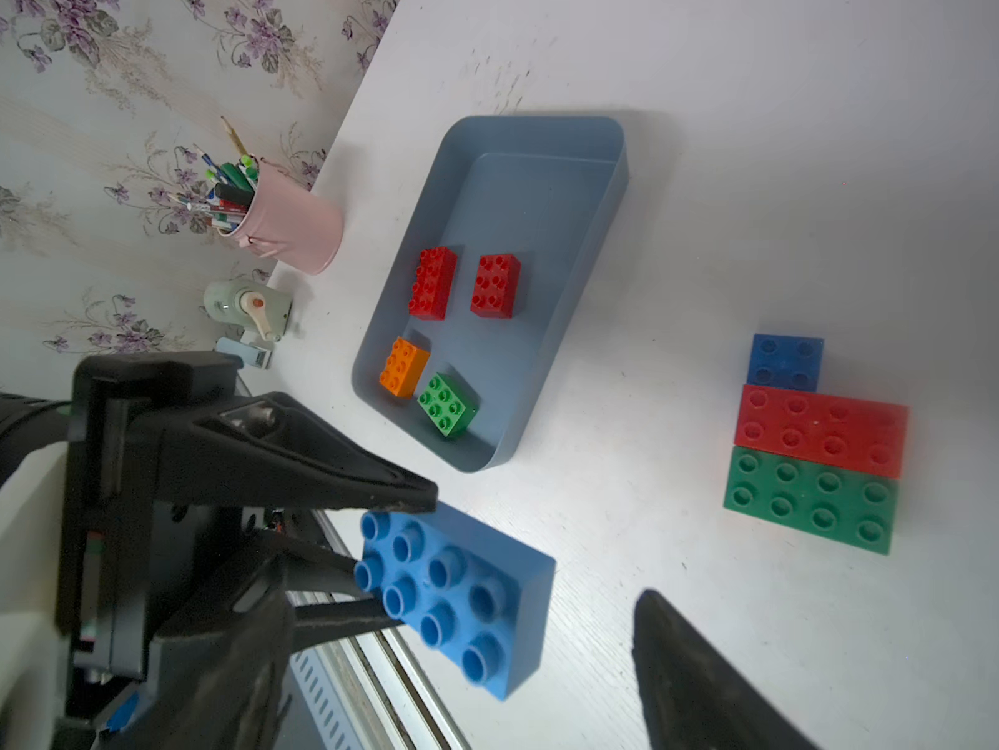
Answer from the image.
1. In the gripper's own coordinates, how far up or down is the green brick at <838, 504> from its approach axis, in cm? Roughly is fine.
Go 5 cm down.
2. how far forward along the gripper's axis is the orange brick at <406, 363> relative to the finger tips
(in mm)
Estimated 302 mm.
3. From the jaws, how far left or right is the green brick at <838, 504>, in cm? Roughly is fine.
18 cm to the right, roughly.
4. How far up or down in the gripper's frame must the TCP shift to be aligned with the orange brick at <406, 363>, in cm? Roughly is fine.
Move the gripper 8 cm down.
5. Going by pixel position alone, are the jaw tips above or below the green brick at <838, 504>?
In the image, the jaw tips are below the green brick at <838, 504>.
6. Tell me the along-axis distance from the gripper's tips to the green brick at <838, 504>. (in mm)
The green brick at <838, 504> is 90 mm ahead.
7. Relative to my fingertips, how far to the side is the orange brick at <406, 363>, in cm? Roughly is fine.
Around 5 cm to the left.
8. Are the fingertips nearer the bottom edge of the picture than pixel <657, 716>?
No.
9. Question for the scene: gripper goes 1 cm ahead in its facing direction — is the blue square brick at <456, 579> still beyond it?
Yes.
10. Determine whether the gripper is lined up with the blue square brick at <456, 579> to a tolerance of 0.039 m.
Yes.
